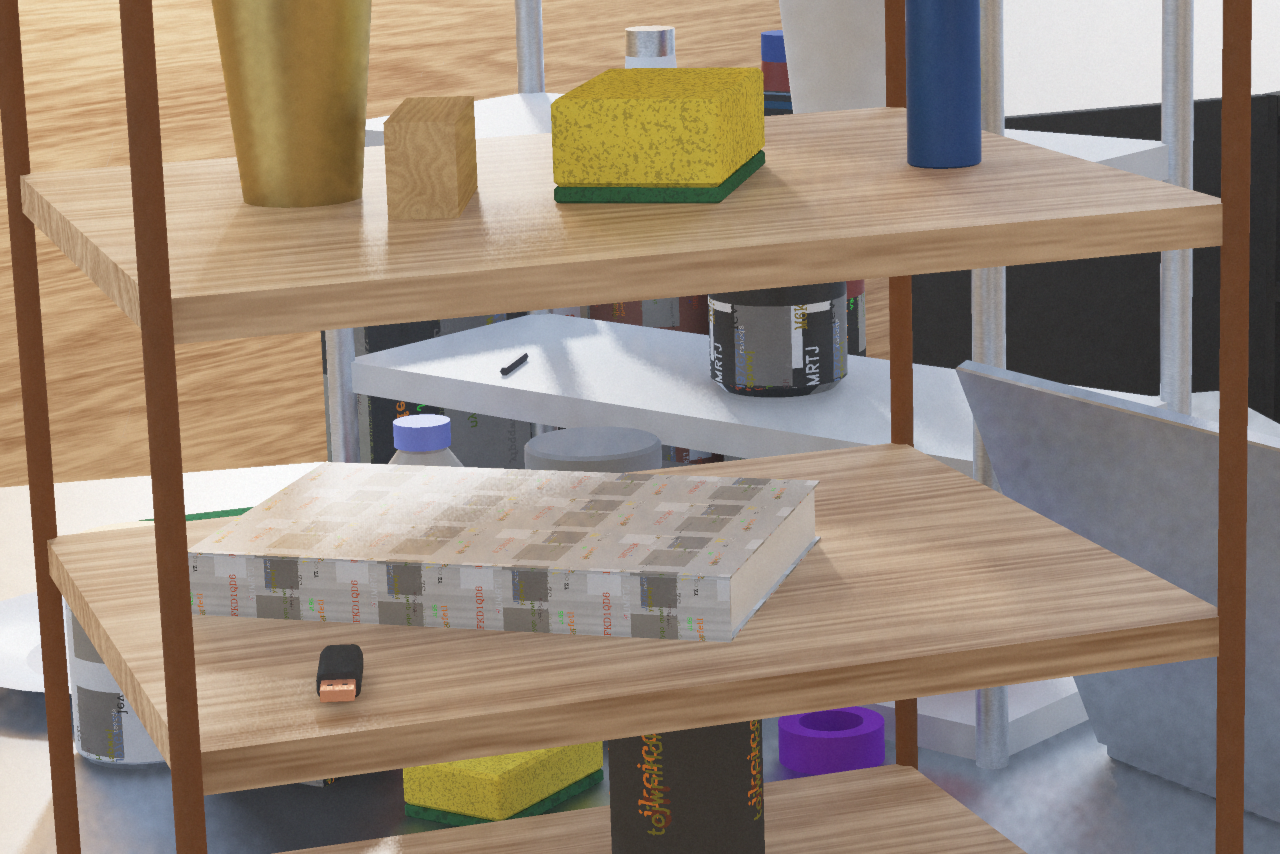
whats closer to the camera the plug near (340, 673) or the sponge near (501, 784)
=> The plug, I think.
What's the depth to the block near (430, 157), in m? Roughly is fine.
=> 1.2 metres.
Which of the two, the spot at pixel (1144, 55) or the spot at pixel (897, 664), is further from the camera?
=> The spot at pixel (1144, 55) is farther.
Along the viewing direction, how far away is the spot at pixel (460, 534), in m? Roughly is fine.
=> Roughly 1.3 metres from the viewpoint.
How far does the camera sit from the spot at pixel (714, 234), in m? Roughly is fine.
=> Depth: 1.2 metres.
